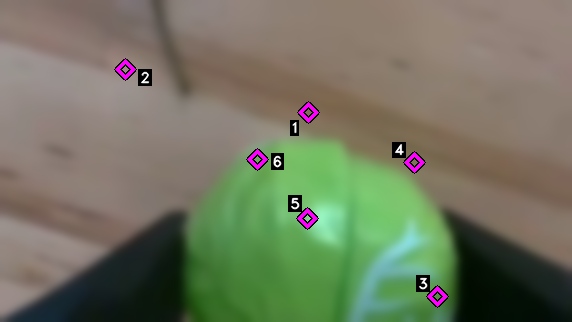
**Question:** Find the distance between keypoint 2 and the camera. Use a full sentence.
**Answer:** From the viewpoint of this photo, keypoint 2 is 4.4 inches away.

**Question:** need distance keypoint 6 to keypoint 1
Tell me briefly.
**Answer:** Straight-line distance, keypoint 6 to keypoint 1: 1.0 inches.

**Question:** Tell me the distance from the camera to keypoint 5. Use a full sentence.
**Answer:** The distance from the camera to keypoint 5 is 3.2 inches.

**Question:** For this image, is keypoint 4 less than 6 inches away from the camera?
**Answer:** Yes

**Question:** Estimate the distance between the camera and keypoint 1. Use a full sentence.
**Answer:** The distance between the lens and keypoint 1 is 4.4 inches.

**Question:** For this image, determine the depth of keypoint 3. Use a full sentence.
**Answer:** The range from the camera to keypoint 3 is 3.3 inches.

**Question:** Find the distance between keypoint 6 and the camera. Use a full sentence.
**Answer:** Keypoint 6 is at a depth of 3.6 inches.

